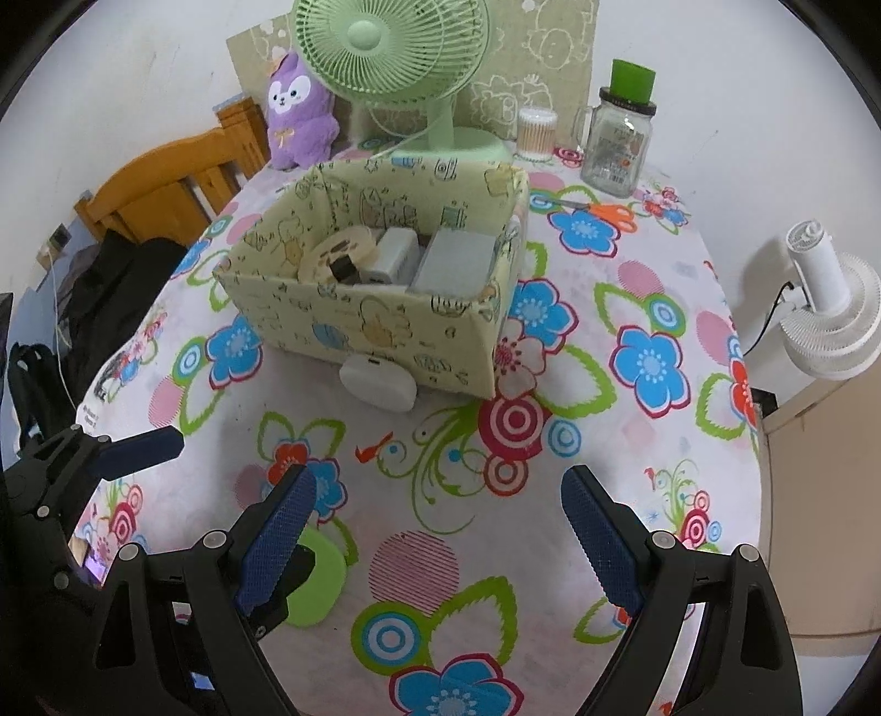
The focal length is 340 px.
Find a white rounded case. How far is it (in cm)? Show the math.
Location: (379, 382)
Opposite edges: (342, 365), (415, 398)
Size in pixels = √((415 - 342)² + (398 - 365)²) = 80 px
Physical size ≈ 5.3 cm
Depth = focal length · physical size / size in pixels = 340 · 5.3 / 80 = 22.5 cm
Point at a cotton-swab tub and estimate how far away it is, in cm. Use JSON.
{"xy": [536, 135], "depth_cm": 36.1}
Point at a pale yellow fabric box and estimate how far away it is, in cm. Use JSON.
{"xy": [374, 325], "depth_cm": 18.1}
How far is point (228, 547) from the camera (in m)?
0.064
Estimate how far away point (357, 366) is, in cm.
21.2
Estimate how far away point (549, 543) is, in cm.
18.9
